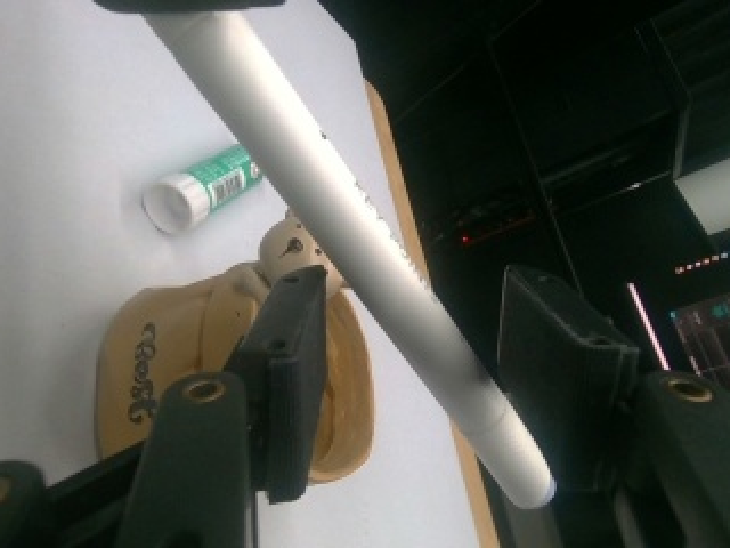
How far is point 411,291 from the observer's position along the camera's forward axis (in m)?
0.089

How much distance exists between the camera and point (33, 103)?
0.194m

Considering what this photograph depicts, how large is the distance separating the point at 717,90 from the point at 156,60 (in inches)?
81.09

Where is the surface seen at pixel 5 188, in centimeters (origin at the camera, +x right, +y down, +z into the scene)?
(-12.7, -3.0, 17.3)

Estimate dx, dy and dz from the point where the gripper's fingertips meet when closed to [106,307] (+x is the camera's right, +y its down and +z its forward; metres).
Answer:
(-0.109, 0.006, 0.079)

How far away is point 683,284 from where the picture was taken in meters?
1.450

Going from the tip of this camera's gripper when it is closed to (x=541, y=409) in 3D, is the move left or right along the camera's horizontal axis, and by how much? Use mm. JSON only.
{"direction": "right", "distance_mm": 20}

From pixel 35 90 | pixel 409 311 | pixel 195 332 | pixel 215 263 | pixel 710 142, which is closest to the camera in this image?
pixel 409 311

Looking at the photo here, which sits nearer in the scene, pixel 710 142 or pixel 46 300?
pixel 46 300

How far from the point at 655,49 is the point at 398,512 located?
58.44 inches

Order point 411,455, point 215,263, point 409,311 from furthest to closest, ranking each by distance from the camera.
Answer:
point 411,455, point 215,263, point 409,311

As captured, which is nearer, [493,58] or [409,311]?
[409,311]

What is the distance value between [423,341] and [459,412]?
0.059 feet

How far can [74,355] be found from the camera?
173 millimetres

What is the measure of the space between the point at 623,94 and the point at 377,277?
153.8 cm

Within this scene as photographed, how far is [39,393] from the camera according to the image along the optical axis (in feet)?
0.523

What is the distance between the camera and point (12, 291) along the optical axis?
0.163m

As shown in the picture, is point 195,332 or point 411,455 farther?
point 411,455

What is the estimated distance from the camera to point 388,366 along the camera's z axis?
0.377m

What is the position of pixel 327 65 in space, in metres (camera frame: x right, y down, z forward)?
(-0.037, -0.204, 0.483)

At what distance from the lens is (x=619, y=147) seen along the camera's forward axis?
1.904 meters

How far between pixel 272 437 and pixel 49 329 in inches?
5.79

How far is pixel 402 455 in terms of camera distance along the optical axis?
0.348 meters

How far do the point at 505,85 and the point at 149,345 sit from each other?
1.307 metres

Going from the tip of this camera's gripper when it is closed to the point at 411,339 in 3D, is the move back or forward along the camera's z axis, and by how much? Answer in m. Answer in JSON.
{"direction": "back", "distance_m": 0.021}

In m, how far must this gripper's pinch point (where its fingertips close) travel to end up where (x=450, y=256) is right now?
2.077

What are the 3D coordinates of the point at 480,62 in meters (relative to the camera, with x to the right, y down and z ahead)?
(0.315, -0.578, 1.353)
